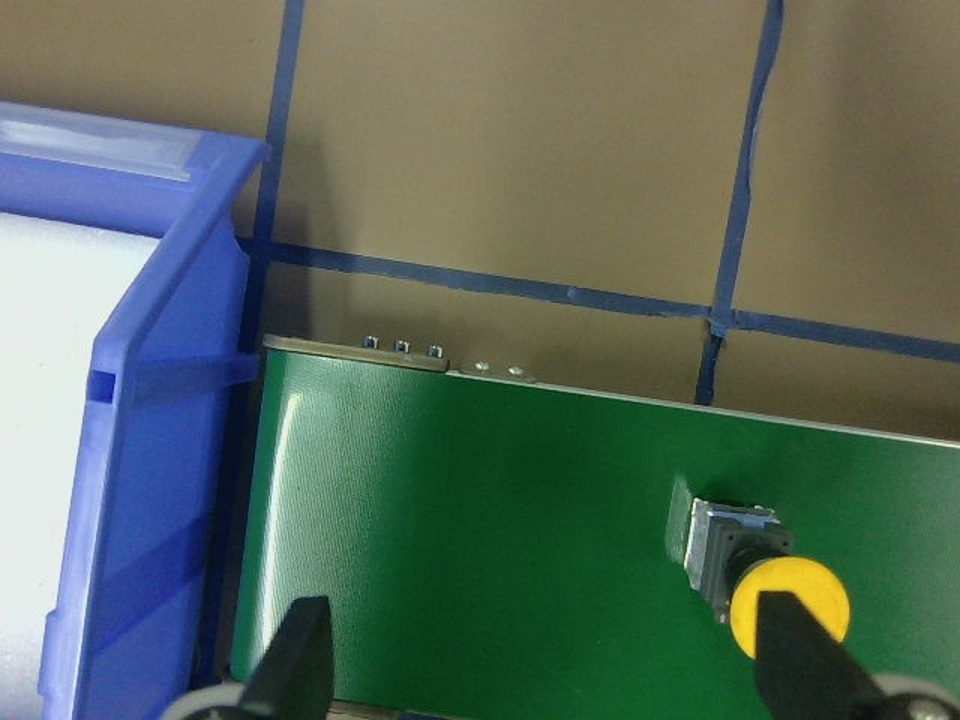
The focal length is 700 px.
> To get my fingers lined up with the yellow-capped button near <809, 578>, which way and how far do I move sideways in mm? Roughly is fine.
99 millimetres right
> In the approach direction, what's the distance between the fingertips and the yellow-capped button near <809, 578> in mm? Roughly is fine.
About 77 millimetres
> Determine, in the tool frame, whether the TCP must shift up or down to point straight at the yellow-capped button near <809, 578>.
Down
